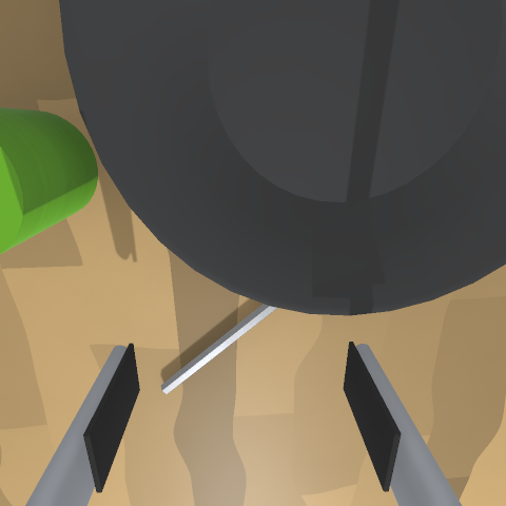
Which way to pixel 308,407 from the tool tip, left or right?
right
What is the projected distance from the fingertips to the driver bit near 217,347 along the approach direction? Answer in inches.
roughly 0.7 inches
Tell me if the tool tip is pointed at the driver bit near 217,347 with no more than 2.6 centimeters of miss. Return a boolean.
true
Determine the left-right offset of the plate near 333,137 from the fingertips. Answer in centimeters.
right: 2.9 centimeters
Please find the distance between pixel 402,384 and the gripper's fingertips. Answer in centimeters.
roughly 7.8 centimeters
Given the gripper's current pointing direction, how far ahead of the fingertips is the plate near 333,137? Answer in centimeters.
roughly 2.0 centimeters
